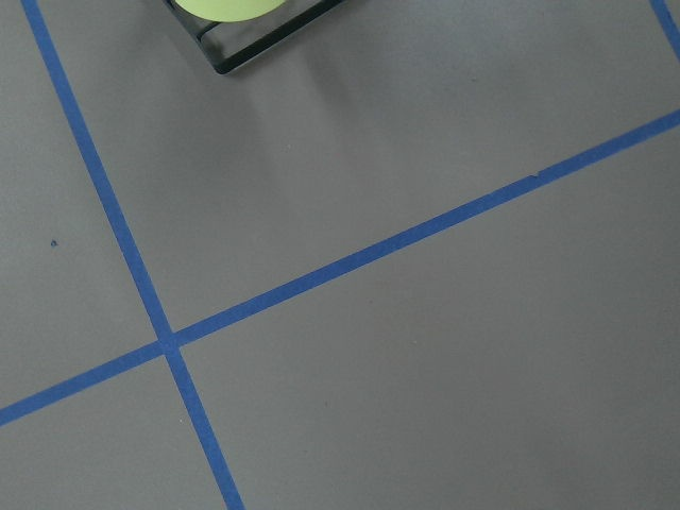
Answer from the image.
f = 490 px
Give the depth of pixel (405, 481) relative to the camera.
325 millimetres
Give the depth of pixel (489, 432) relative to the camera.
328 millimetres
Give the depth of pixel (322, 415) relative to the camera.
327 millimetres
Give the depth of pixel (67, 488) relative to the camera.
322 millimetres
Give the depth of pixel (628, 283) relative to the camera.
336 millimetres
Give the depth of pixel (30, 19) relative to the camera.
342 millimetres
